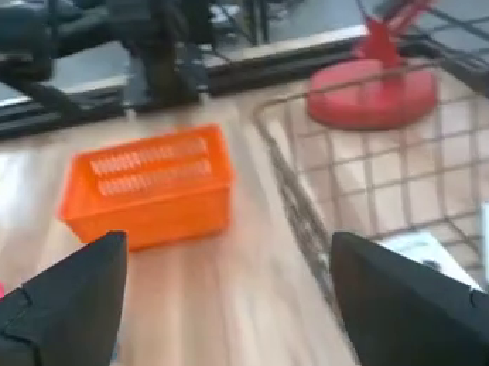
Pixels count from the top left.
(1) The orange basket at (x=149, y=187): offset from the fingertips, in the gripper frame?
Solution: left 5.1 centimeters, down 13.2 centimeters, forward 35.2 centimeters
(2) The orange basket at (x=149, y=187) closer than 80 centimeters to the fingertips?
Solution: yes
